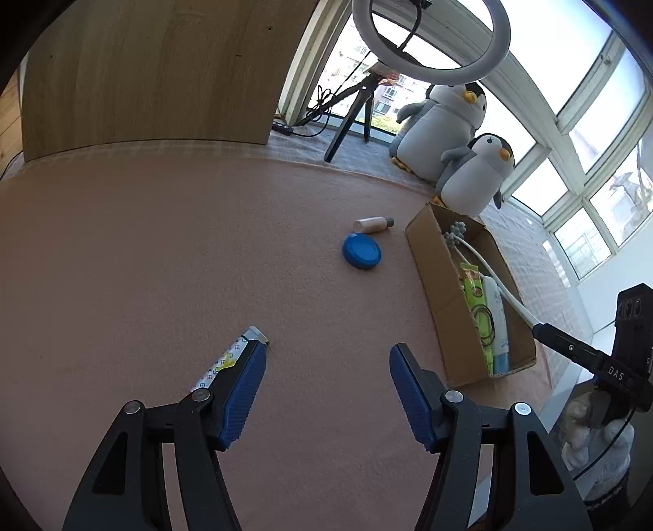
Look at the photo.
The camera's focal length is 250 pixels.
Question: Estimate the distance between the camera and point x=231, y=437. Measure in metres. No need to be exact.
Answer: 0.06 m

Question: Which is the more faraway one, the small beige bottle @ x=372, y=224 or point x=329, y=483?
Answer: the small beige bottle @ x=372, y=224

Question: I want to know how far the cardboard box @ x=441, y=286 is from the small beige bottle @ x=372, y=224. Measure in metres. No need to be exact.
Answer: 0.12 m

Question: In this photo, does the blue round lid @ x=362, y=251 lie less than 0.5 m from the point the shot was taken from? Return a boolean.
Answer: true

Question: distance point x=399, y=128 and the blue round lid @ x=362, y=251
Measure in metres. No need to be exact.
Answer: 0.46 m

Question: Which has more distance from the camera: point x=186, y=388 or the cardboard box @ x=441, y=286?
Answer: the cardboard box @ x=441, y=286

